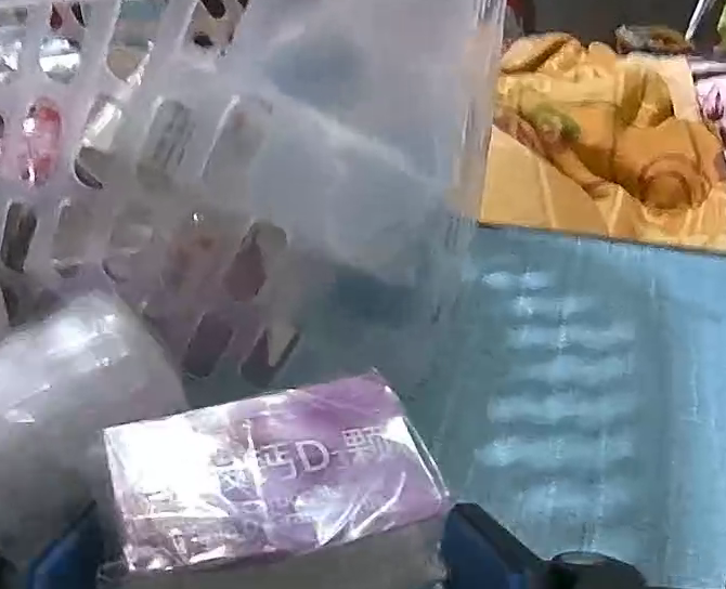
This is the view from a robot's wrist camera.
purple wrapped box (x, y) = (274, 501)
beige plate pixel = No beige plate visible.
